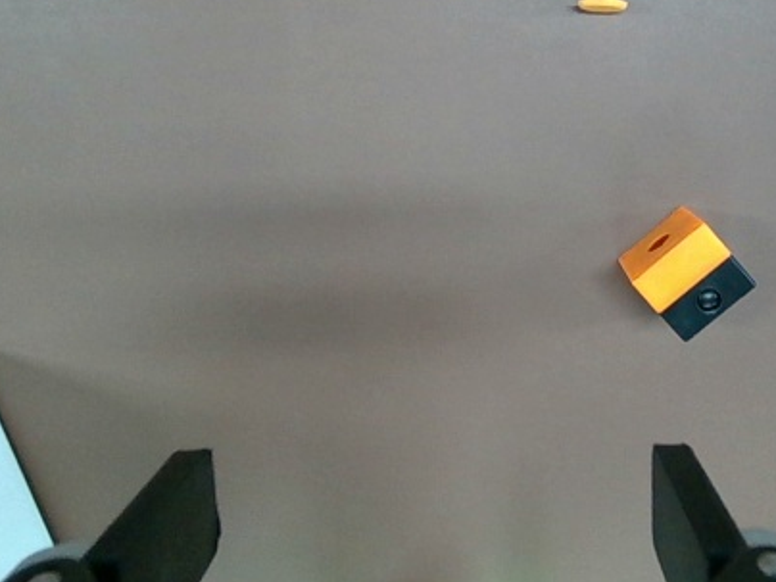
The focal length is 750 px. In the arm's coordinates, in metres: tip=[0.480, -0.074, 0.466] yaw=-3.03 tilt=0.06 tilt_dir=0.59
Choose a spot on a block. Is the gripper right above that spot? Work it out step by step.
Block: pixel (680, 267)
Going straight down, the gripper lands at: (494, 180)
Offset right in the picture ≈ 0.142 m
Offset up in the picture ≈ -0.057 m
Picture right, in the arm's axes = (cos(yaw), sin(yaw)) = (cos(-3.03), sin(-3.03)) = (-0.994, -0.111)
Picture up, in the arm's axes = (-sin(yaw), cos(yaw)) = (0.111, -0.994)
Move = offset right · picture right + offset up · picture up = 0.142 · (-0.994, -0.111) + (-0.057) · (0.111, -0.994) = (-0.147, 0.041) m
Goal = tip + move = (0.480, -0.074) + (-0.147, 0.041) = (0.333, -0.033) m
Length of the move = √((-0.147)² + 0.041²) = 0.153 m
Lined up (within 0.02 m)? 0.153 ≥ 0.02, so no
